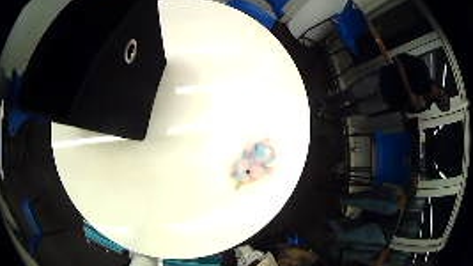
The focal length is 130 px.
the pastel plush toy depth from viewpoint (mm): 378
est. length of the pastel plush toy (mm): 141
